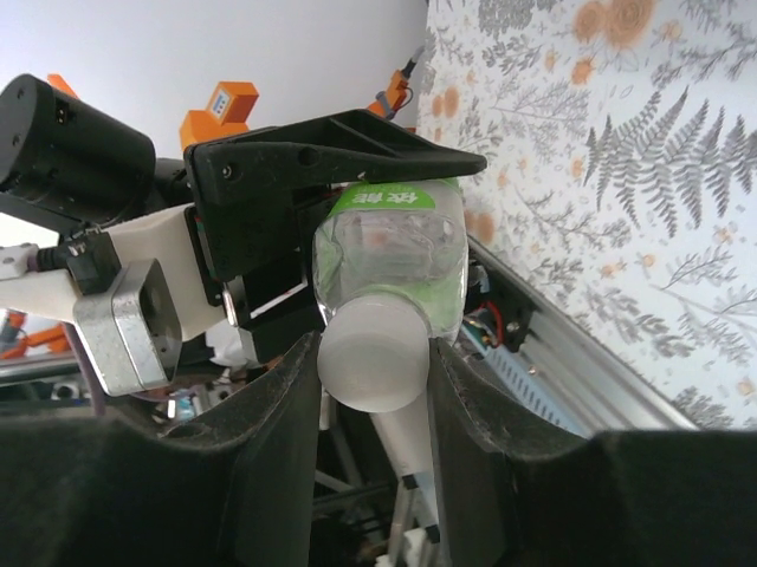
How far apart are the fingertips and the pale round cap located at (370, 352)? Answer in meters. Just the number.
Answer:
0.024
